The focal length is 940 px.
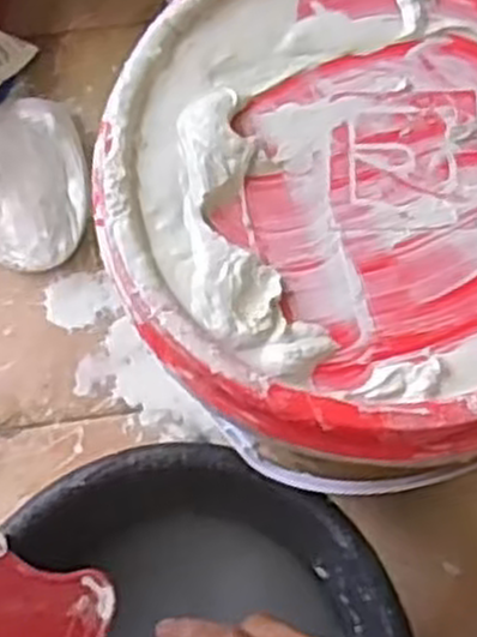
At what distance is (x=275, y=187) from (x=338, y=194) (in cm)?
3.5

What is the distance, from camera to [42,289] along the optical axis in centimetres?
88.2

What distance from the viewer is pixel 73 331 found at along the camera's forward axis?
87.3 cm

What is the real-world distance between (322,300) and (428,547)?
387mm

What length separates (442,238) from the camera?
0.500 metres

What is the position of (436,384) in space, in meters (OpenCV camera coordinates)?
(0.098, 0.031, 0.473)

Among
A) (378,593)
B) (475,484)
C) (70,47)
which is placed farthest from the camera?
(70,47)

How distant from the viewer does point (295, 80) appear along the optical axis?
0.534 meters

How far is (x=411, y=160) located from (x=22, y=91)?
1.813ft

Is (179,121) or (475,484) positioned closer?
(179,121)

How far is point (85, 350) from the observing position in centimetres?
86.9

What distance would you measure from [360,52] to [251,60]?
6.4 centimetres

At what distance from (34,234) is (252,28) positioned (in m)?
0.385

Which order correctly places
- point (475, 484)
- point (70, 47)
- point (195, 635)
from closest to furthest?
point (195, 635) < point (475, 484) < point (70, 47)

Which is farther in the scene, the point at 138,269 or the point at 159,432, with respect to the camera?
the point at 159,432

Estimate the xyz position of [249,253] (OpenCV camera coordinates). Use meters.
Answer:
(0.006, -0.034, 0.494)

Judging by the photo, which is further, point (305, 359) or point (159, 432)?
point (159, 432)

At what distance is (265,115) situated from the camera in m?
0.528

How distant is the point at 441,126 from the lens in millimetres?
516

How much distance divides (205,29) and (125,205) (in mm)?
122

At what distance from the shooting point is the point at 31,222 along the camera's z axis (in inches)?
33.54

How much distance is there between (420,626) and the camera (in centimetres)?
81.2

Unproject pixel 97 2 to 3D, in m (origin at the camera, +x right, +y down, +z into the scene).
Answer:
(-0.148, -0.329, 0.951)
